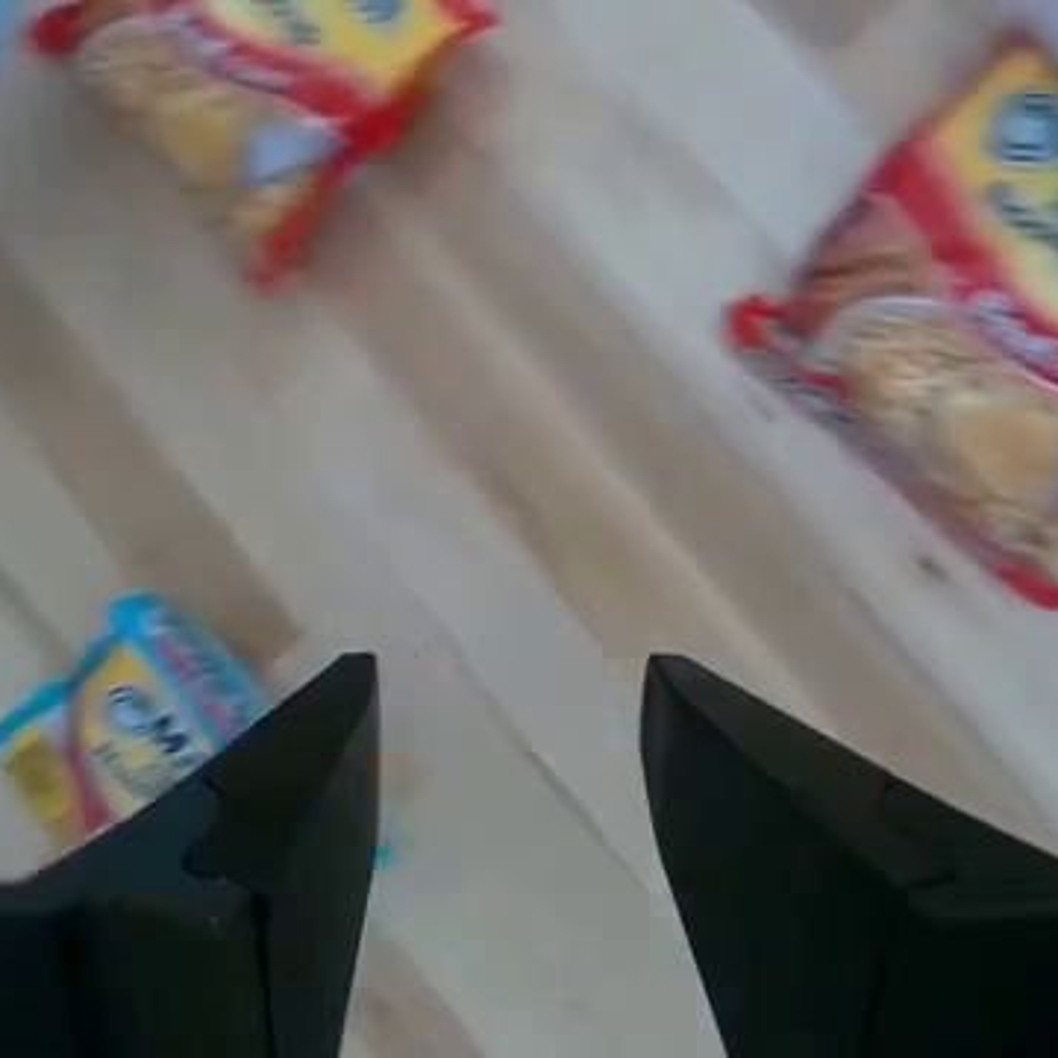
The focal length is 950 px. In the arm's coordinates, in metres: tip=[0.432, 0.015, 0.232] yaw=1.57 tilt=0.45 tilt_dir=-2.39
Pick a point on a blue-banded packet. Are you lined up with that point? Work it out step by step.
Blue-banded packet: at (116, 730)
Spot straight below the gripper: (670, 566)
Error right in the picture ≈ -0.185 m
Error up in the picture ≈ -0.059 m
Picture right, in the arm's axes = (cos(yaw), sin(yaw)) = (cos(1.57), sin(1.57)) = (0.001, 1.000)
Picture up, in the arm's axes = (-sin(yaw), cos(yaw)) = (-1.000, 0.001)
Move = error right × picture right + error up × picture up = -0.185 × (0.001, 1.000) + (-0.059) × (-1.000, 0.001) = (0.059, -0.185) m
Target = tip + move = (0.432, 0.015) + (0.059, -0.185) = (0.491, -0.170) m
Distance to move = √(0.059² + (-0.185)²) = 0.194 m
Lined up (within 0.02 m)? 0.194 ≥ 0.02, so no
